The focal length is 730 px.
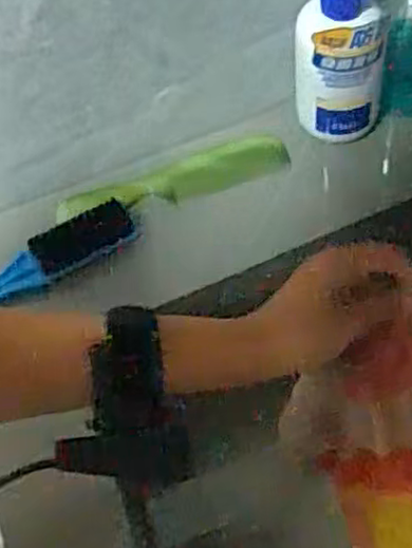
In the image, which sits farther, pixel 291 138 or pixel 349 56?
pixel 291 138

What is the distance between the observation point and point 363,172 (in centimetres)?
70.6

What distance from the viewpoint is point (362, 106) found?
603 mm

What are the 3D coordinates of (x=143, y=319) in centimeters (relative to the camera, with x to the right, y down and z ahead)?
(-3.3, 2.3, 40.2)

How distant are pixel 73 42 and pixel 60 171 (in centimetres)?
13.8

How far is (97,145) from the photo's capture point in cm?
63.1

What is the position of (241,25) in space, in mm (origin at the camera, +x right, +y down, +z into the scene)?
(29, -205, 579)

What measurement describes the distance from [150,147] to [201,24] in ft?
0.44

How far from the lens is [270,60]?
623mm

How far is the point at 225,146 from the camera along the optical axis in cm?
65.3

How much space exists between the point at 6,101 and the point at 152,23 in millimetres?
126

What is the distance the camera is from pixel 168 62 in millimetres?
587

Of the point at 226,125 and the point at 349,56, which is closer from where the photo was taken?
the point at 349,56

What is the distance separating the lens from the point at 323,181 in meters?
0.72

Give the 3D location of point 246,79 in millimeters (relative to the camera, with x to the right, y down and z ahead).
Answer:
(36, -174, 634)

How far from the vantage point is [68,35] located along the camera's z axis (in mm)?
521

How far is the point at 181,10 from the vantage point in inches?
21.35

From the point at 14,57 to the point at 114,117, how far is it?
11.3 centimetres

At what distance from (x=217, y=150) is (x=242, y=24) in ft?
0.40

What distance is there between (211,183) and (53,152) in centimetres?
13.9
